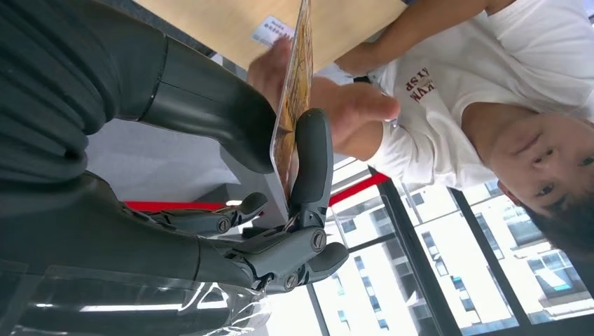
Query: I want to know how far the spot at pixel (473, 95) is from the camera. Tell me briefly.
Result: From the viewpoint of this photo, the spot at pixel (473, 95) is 640mm away.
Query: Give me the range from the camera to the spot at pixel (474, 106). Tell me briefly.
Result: The estimated depth of the spot at pixel (474, 106) from the camera is 643mm.
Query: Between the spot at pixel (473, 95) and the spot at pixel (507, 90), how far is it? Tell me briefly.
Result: The spot at pixel (507, 90) and the spot at pixel (473, 95) are 60mm apart.
